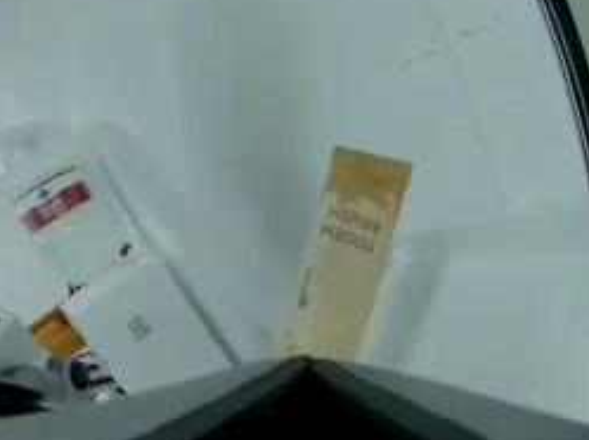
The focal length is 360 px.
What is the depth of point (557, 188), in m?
0.340
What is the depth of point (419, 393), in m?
0.082
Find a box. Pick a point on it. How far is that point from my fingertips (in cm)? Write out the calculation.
Where the fingertips would meet: pixel (307, 356), depth ≈ 10.7 cm
Box: pixel (353, 249), depth ≈ 19.3 cm
Ahead = object depth - fingertip depth = 19.3 - 10.7 = 8.6 cm
Right of the fingertips ≈ 2.0 cm
Down from the fingertips ≈ -1.9 cm
Total distance = sqrt(ahead^2 + right^2 + down^2) = sqrt(8.6^2 + 2.0^2 + (-1.9)^2) = 9.0 cm
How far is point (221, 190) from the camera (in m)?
0.655
